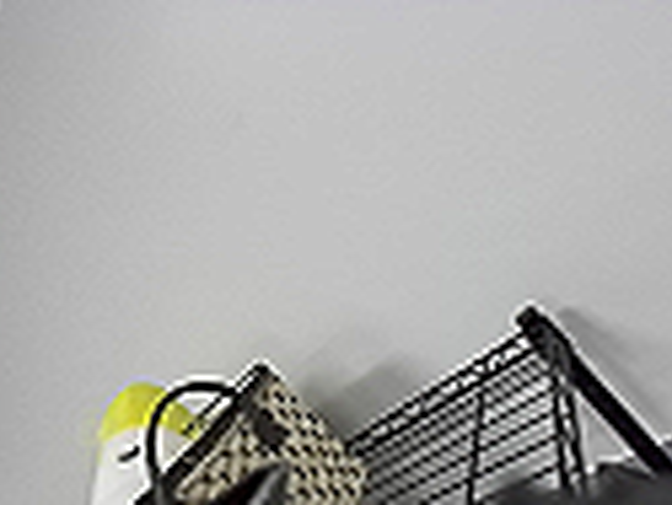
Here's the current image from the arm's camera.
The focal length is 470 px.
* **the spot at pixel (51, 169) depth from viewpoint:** 73.1 centimeters
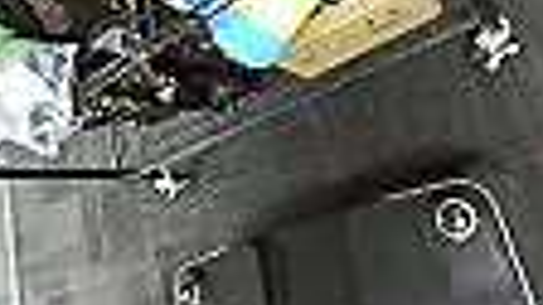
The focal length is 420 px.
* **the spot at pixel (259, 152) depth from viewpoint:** 113.0 centimeters
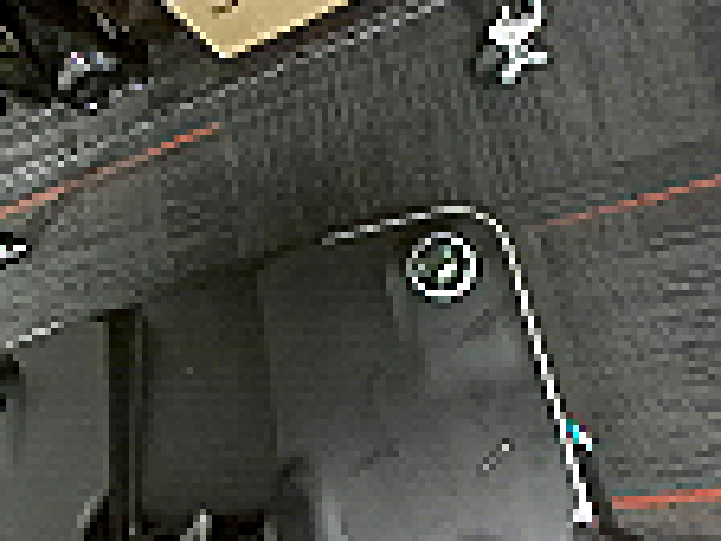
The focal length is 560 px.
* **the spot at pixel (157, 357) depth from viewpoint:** 59.7 centimeters
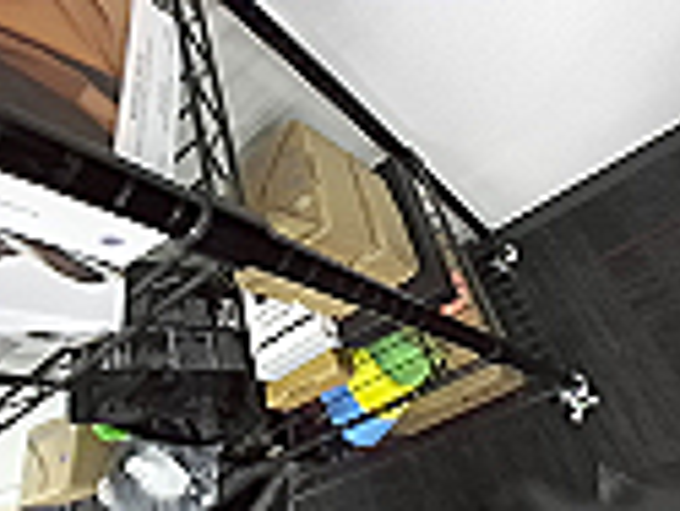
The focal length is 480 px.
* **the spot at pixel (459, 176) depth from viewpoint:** 86.5 centimeters
